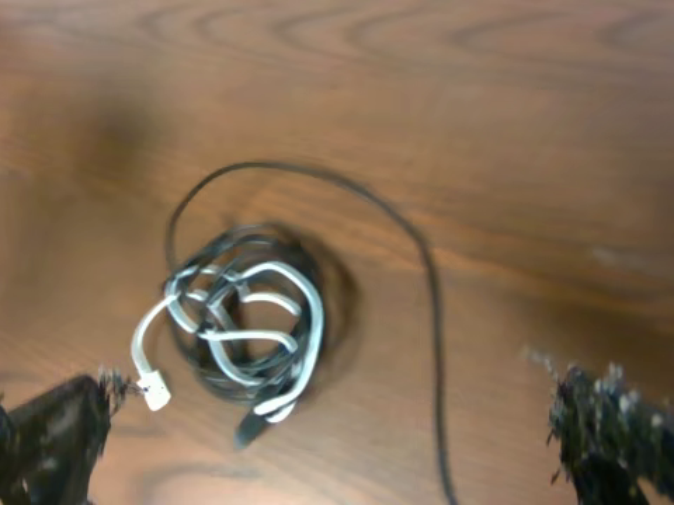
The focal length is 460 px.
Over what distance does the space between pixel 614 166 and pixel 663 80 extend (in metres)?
0.091

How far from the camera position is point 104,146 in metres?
0.497

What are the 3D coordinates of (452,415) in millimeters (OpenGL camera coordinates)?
(78, -111, -313)

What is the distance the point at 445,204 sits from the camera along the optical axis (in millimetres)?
376

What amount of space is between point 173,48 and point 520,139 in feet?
1.342

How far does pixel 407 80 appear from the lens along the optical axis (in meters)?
0.435

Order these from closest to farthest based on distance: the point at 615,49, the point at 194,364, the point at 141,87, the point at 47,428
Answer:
the point at 47,428 < the point at 194,364 < the point at 615,49 < the point at 141,87

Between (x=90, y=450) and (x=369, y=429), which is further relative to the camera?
(x=369, y=429)

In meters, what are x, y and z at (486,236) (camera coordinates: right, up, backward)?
(0.115, 0.013, -0.357)

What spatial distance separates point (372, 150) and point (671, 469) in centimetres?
36.8

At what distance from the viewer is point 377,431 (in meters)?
0.319

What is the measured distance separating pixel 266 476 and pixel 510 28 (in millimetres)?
442

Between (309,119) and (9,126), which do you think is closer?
(309,119)

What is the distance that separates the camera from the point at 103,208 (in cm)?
46.1

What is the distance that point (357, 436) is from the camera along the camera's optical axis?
1.053 ft

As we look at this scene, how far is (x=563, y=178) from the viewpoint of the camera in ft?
1.187

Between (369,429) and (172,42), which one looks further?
(172,42)

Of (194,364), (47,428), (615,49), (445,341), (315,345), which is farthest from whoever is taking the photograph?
(615,49)

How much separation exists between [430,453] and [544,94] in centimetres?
30.7

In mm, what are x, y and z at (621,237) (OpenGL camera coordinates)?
(204, 11, -334)

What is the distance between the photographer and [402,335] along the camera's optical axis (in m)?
0.341

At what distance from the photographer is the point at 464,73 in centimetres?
42.4

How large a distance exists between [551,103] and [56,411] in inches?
16.49
